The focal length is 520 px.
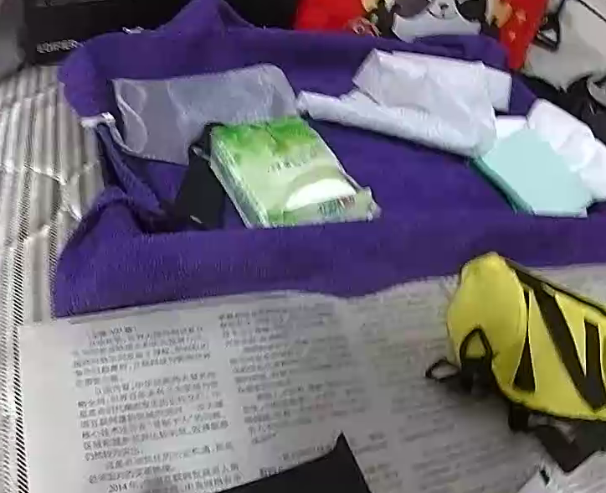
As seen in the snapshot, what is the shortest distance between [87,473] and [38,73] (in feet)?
1.03

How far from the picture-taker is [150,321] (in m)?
0.19

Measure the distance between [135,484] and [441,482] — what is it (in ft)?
0.36

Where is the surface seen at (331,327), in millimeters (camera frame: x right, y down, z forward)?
(12, 33, 209)

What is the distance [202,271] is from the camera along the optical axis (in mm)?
189

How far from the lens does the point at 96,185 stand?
0.830ft

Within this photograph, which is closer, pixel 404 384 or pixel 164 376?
pixel 164 376

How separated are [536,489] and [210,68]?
29.5cm

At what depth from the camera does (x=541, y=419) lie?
185 millimetres

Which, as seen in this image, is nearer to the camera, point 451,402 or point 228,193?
point 451,402

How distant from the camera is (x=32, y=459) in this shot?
141 millimetres

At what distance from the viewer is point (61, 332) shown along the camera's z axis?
17.7 cm

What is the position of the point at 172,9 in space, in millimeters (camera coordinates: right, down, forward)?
(-87, -185, 355)

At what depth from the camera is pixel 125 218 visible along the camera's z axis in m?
0.18

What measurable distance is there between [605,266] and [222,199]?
0.24 metres

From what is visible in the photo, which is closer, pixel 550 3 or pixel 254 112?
pixel 254 112

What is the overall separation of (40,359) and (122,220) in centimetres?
6.0

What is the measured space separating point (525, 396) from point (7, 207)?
25.7cm

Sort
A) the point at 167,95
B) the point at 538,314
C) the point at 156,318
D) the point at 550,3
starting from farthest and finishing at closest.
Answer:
the point at 550,3 > the point at 167,95 > the point at 538,314 > the point at 156,318

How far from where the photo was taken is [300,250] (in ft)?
0.66

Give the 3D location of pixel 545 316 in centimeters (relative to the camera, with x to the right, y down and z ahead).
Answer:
(11.4, 2.6, 22.0)

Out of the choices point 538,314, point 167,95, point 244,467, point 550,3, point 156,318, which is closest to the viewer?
point 244,467

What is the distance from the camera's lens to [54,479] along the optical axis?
0.14 metres
